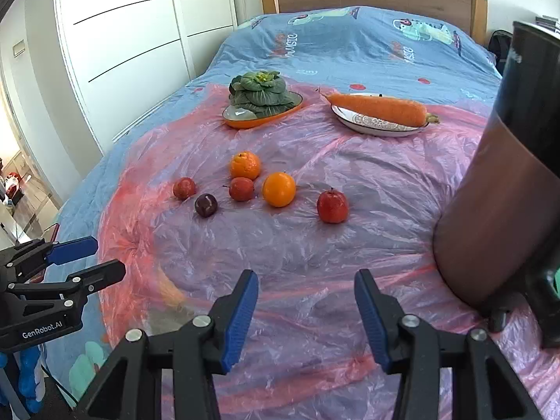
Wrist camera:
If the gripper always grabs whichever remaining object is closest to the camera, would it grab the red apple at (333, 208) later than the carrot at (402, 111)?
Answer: no
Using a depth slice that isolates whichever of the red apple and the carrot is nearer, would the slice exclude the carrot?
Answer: yes
